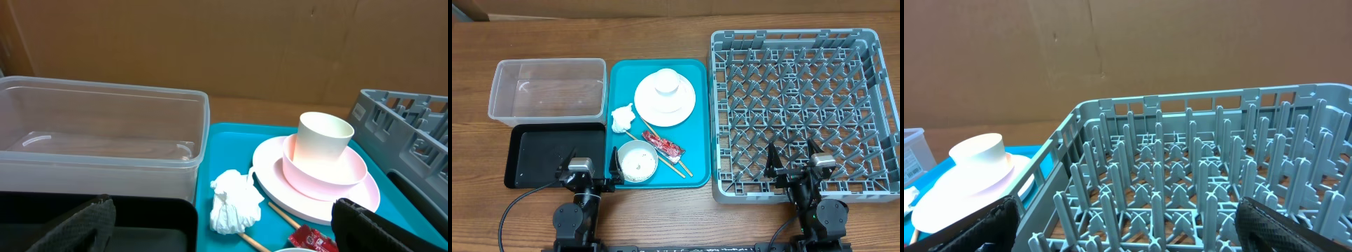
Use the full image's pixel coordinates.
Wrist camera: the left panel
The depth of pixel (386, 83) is 23.9 inches.
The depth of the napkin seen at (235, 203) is 9.7 inches.
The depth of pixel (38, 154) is 8.7 inches.
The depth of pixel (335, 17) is 20.4 inches.
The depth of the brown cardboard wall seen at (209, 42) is 21.4 inches.
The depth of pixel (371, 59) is 22.6 inches.
